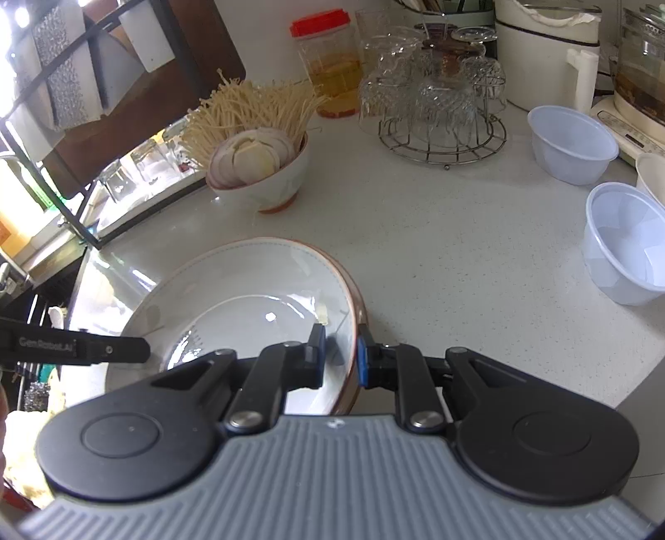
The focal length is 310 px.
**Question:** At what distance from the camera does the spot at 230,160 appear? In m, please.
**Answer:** 0.262

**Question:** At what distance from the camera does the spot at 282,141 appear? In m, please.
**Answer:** 0.264

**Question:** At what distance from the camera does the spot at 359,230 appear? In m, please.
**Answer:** 0.295

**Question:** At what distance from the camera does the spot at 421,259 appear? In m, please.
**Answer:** 0.256

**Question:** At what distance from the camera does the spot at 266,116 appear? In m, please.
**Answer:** 0.301

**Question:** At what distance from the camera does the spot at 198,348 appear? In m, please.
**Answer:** 0.192

